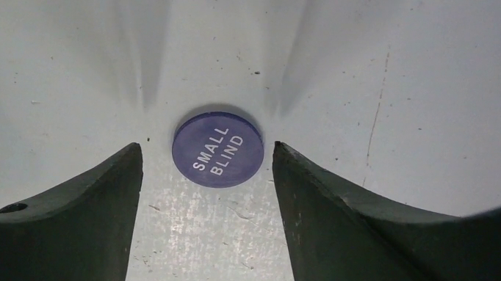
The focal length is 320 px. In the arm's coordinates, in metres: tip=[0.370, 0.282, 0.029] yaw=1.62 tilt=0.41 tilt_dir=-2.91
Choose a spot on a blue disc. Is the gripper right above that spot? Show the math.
Blue disc: pixel (217, 150)
Spot straight below the gripper: (208, 137)
Offset right in the picture ~ 0.005 m
Offset up in the picture ~ -0.008 m
Picture right, in the arm's axes = (cos(yaw), sin(yaw)) = (cos(1.62), sin(1.62)) = (-0.049, 0.999)
Picture up, in the arm's axes = (-sin(yaw), cos(yaw)) = (-0.999, -0.049)
Move = offset right * picture right + offset up * picture up = 0.005 * (-0.049, 0.999) + (-0.008) * (-0.999, -0.049) = (0.008, 0.005) m
Target = tip + move = (0.370, 0.282) + (0.008, 0.005) = (0.378, 0.287) m
Length of the move = sqrt(0.008**2 + 0.005**2) = 0.009 m
Lined up (within 0.02 m)? 0.009 < 0.02, so yes
